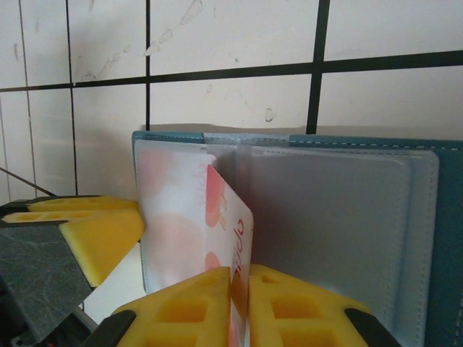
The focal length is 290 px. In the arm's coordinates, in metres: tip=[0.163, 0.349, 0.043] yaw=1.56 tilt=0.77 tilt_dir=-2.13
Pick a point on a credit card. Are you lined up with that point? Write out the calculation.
Credit card: at (230, 217)
Spot straight below the gripper: (280, 257)
Offset right in the image: about -0.005 m
Offset up in the image: about 0.020 m
Image right, in the arm's axes = (cos(yaw), sin(yaw)) = (cos(1.56), sin(1.56)) = (0.011, 1.000)
Image up, in the arm's axes = (-sin(yaw), cos(yaw)) = (-1.000, 0.011)
Move = offset right * image right + offset up * image up = -0.005 * (0.011, 1.000) + 0.020 * (-1.000, 0.011) = (-0.020, -0.005) m
New position = tip + move = (0.163, 0.349) + (-0.020, -0.005) = (0.143, 0.344) m
Distance to move = sqrt((-0.020)^2 + (-0.005)^2) = 0.021 m
Lined up (within 0.02 m)? 0.021 >= 0.02, so no
